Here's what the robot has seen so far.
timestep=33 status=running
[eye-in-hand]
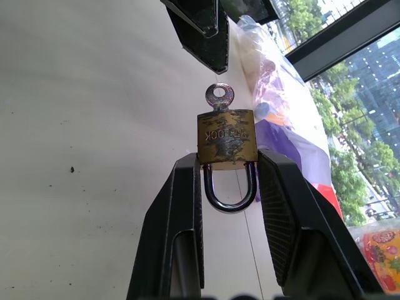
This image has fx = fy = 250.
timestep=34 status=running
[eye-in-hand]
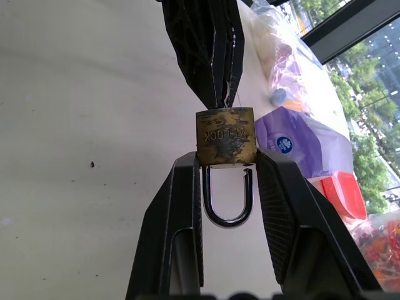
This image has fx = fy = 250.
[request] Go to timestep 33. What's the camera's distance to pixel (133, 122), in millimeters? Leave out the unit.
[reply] 252
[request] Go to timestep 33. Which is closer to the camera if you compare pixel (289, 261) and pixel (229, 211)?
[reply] pixel (289, 261)
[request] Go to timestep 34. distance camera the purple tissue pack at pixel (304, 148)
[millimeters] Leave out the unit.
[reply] 314
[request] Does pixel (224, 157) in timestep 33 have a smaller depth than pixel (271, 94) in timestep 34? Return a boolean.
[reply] true
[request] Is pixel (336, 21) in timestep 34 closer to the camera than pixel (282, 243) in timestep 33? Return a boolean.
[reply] false
